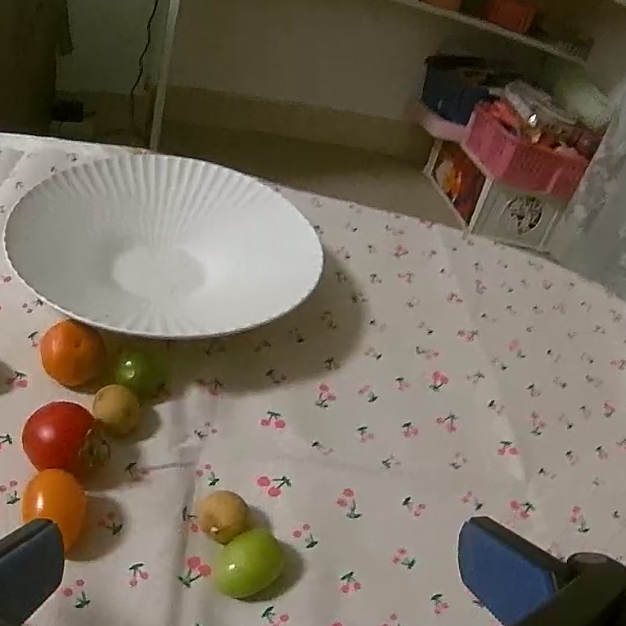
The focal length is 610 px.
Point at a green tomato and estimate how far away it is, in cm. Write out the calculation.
Position in the image: (249, 563)
Edge pixels: (217, 586), (278, 543)
Span in the image = sqrt((278 - 217)^2 + (586 - 543)^2) = 75 px
Physical span ≈ 3.4 cm
Depth = focal length * physical span / span in the image = 610 * 3.4 / 75 = 27.7 cm
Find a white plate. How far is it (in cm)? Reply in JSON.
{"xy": [136, 245], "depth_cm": 42.7}
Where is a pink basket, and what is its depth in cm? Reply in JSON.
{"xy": [513, 160], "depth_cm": 111.6}
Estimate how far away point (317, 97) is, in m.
1.38
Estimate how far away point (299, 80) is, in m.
1.34
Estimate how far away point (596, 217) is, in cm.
105.1
